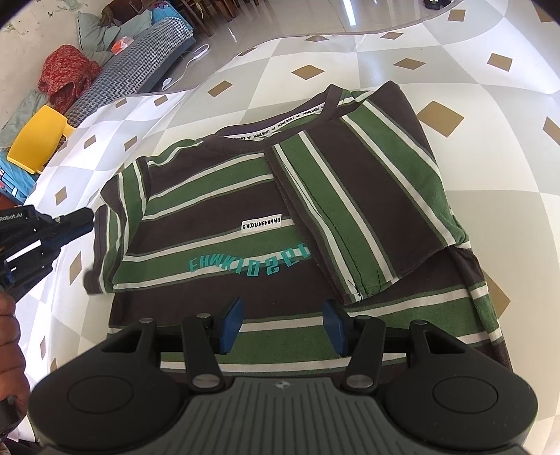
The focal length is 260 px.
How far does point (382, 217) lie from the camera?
18.5cm

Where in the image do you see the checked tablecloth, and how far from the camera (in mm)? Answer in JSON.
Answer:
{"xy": [455, 70], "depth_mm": 264}

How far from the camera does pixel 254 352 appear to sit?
17.9 cm

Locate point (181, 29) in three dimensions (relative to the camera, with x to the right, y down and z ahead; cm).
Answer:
(-74.6, -158.9, 133.9)

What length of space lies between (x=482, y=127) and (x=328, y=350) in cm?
25.9

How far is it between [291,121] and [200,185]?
0.408 feet

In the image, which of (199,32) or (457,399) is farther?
(199,32)

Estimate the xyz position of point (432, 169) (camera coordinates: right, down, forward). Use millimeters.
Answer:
(115, -56, 170)

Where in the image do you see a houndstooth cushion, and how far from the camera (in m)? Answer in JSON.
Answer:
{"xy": [139, 66], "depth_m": 1.071}

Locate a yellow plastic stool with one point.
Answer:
(40, 139)

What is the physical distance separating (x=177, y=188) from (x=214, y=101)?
0.742 feet

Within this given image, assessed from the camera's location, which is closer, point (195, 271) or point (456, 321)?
point (456, 321)

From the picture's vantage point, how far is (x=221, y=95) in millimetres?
411

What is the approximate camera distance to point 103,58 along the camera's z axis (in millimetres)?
1106

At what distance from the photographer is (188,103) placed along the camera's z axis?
0.44m

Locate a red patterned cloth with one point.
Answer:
(64, 75)

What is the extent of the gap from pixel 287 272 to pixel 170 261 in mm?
125

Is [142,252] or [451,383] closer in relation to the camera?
[451,383]

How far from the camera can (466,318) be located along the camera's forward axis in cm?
13.4

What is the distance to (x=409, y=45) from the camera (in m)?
0.35

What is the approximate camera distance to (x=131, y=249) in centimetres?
27.2
